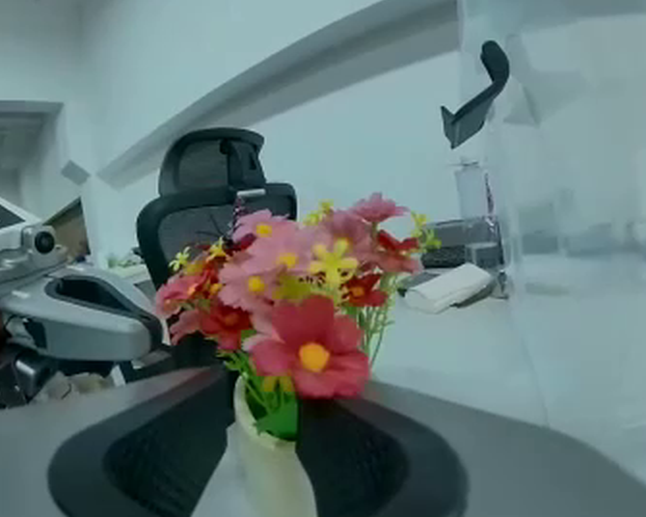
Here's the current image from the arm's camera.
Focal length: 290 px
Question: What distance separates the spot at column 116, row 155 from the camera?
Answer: 151.6 centimeters

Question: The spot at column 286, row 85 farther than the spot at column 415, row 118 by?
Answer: 17.3 centimeters

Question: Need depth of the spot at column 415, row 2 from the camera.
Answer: 68.6 centimeters

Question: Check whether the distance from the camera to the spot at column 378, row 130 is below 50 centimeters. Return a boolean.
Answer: false

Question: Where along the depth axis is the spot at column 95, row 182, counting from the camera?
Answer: 175.8 centimeters

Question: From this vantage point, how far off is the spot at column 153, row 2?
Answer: 105.9 centimeters

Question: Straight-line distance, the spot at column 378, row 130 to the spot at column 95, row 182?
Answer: 211.1 centimeters

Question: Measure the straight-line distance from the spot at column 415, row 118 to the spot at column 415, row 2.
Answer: 35.9 centimeters

